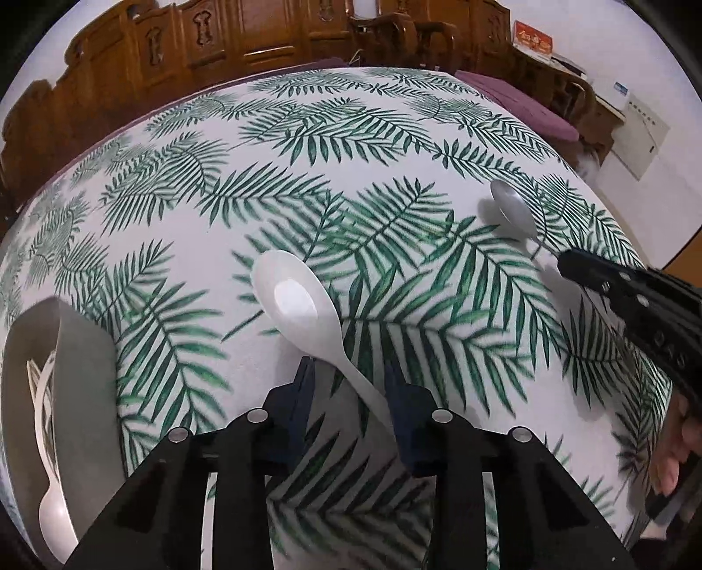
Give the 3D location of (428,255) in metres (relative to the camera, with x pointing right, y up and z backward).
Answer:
(0.049, 0.027, -0.164)

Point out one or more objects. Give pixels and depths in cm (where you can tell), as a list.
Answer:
- white plastic spoon (303, 307): 13.7 cm
- grey tray (84, 351)

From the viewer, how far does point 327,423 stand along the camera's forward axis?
0.386ft

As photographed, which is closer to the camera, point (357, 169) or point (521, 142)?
point (357, 169)

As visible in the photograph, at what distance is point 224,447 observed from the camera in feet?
0.194

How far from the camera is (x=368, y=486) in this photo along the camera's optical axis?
103 millimetres

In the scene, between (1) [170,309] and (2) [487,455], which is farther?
(1) [170,309]

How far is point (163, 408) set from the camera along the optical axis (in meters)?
0.115

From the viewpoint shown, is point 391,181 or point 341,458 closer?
point 341,458

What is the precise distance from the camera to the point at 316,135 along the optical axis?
0.770ft

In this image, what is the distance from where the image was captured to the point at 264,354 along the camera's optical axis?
0.133m

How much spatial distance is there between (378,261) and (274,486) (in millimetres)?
137

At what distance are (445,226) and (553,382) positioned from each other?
0.127 m

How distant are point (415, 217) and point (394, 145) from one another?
0.102 metres

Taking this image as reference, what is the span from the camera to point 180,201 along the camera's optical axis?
0.192 meters

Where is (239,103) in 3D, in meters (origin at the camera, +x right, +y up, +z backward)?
(-0.165, 0.289, -0.298)

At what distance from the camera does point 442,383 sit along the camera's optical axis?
12.7 centimetres

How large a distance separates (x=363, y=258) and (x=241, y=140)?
8.16 inches
